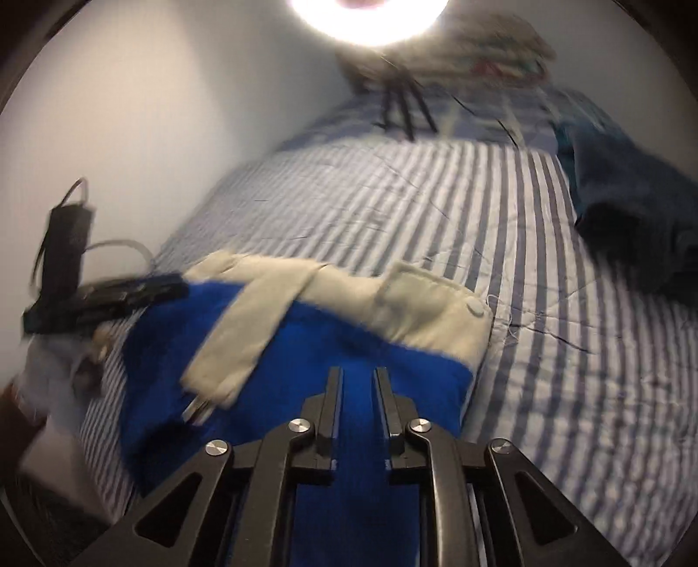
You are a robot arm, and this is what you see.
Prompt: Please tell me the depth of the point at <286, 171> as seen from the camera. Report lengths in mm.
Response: roughly 424mm

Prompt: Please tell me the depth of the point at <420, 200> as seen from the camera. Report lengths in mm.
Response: roughly 278mm

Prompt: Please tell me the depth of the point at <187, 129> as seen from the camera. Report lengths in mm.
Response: roughly 422mm

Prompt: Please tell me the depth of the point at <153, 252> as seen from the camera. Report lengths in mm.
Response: roughly 451mm

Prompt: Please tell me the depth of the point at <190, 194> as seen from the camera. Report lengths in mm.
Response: roughly 493mm

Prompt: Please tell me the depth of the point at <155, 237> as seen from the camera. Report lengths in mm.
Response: roughly 448mm

